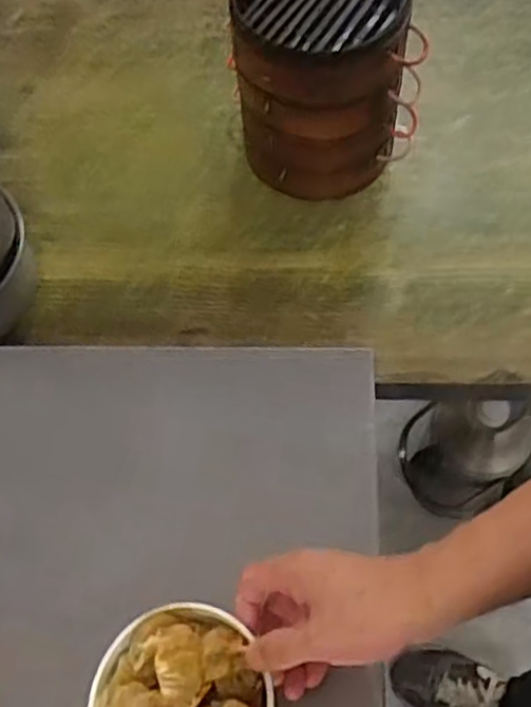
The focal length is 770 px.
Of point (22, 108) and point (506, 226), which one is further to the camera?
point (22, 108)

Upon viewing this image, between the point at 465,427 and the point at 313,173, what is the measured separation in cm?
55.6

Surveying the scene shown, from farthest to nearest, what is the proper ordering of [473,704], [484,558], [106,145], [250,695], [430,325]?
1. [473,704]
2. [106,145]
3. [430,325]
4. [250,695]
5. [484,558]

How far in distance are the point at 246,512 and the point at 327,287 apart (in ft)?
0.802

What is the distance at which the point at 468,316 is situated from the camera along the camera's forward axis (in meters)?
0.782

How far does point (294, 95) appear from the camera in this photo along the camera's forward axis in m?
0.688

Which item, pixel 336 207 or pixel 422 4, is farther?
pixel 422 4

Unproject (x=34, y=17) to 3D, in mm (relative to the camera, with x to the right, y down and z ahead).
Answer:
(-305, -443, 997)

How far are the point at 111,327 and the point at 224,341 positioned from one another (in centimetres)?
11.5

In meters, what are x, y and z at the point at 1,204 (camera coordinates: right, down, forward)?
(-0.244, -0.139, 0.712)

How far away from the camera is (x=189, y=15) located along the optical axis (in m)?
0.979

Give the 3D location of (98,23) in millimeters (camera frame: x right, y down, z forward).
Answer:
(-218, -431, 987)

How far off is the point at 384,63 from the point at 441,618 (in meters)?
0.474

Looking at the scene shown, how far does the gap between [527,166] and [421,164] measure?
12.3cm

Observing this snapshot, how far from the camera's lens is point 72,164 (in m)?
0.864

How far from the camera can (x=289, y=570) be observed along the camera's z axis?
513 millimetres

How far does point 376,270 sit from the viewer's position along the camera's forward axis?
80.6 cm

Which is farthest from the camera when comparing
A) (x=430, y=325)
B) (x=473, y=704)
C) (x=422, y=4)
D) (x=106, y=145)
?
(x=473, y=704)

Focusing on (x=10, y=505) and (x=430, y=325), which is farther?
(x=430, y=325)

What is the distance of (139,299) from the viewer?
789 millimetres

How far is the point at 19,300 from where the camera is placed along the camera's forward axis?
2.604 feet

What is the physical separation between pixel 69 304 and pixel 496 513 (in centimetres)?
50.1

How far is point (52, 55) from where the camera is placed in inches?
36.35
